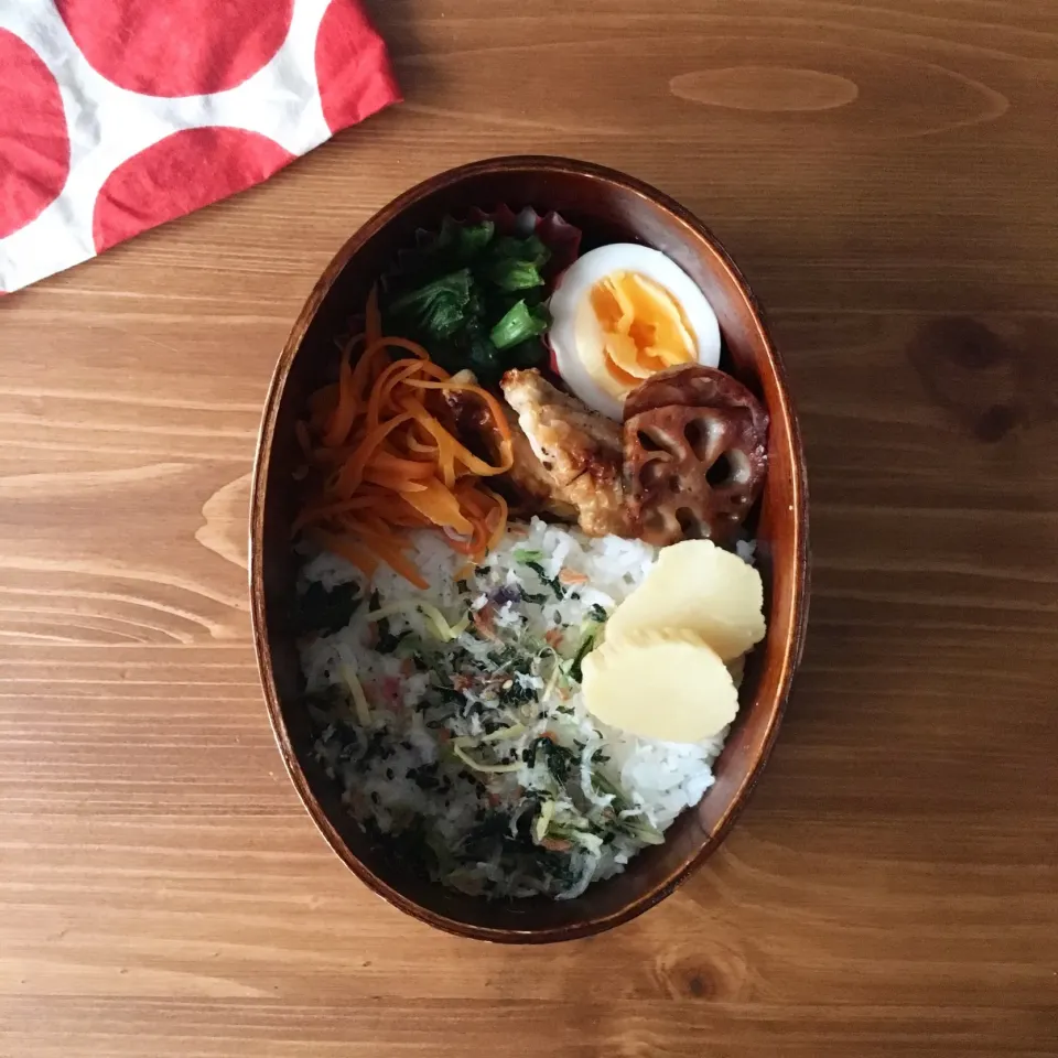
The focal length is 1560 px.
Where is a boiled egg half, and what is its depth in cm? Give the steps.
Pixel: (627, 324)
Endpoints: (554, 359), (698, 287)
Size in pixels = sqrt((698 - 554)**2 + (359 - 287)**2) = 161 px
Actual size ~ 4.1 cm
Distance from the camera = focal length * actual size / size in pixels = 1560 * 4.1 / 161 = 39.7 cm
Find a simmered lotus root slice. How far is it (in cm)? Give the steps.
Pixel: (694, 393)
Endpoints: (635, 388), (759, 401)
Size in pixels = sqrt((759 - 635)**2 + (401 - 388)**2) = 125 px
Actual size ~ 3.1 cm
Distance from the camera = focal length * actual size / size in pixels = 1560 * 3.1 / 125 = 38.7 cm
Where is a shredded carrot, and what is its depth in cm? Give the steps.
Pixel: (397, 456)
Endpoints: (370, 293), (423, 586)
Size in pixels = sqrt((423 - 370)**2 + (586 - 293)**2) = 298 px
Actual size ~ 7.5 cm
Distance from the camera = focal length * actual size / size in pixels = 1560 * 7.5 / 298 = 39.3 cm
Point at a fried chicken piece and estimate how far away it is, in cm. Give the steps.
Pixel: (572, 451)
Endpoints: (521, 371), (627, 535)
Size in pixels = sqrt((627 - 521)**2 + (535 - 371)**2) = 195 px
Actual size ~ 4.8 cm
Distance from the camera = focal length * actual size / size in pixels = 1560 * 4.8 / 195 = 38.4 cm
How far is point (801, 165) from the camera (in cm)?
41.8
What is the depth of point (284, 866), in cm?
39.8
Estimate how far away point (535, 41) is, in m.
0.415
